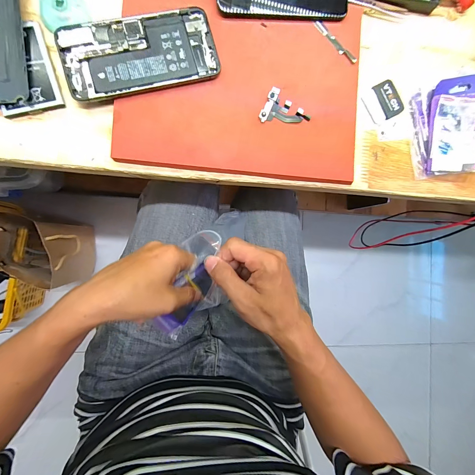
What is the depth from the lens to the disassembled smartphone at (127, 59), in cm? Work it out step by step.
Opposite edges: (62, 67), (213, 39)
Real span across the view ~ 14.5 cm
Span in pixels = sqrt((213 - 62)**2 + (67 - 39)**2) = 154 px
Focal length ~ 250 px
Distance = focal length * real span / span in pixels = 250 * 14.5 / 154 = 23.5 cm
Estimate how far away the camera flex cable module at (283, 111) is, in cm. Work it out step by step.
Opposite edges: (258, 117), (310, 117)
Real span across the view ~ 5.4 cm
Span in pixels = 310 - 258 = 52 px
Distance = focal length * real span / span in pixels = 250 * 5.4 / 52 = 26.0 cm
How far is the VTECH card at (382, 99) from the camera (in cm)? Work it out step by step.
Opposite edges: (375, 84), (393, 118)
Real span across the view ~ 4.4 cm
Span in pixels = sqrt((393 - 375)**2 + (118 - 84)**2) = 38 px
Distance = focal length * real span / span in pixels = 250 * 4.4 / 38 = 28.9 cm
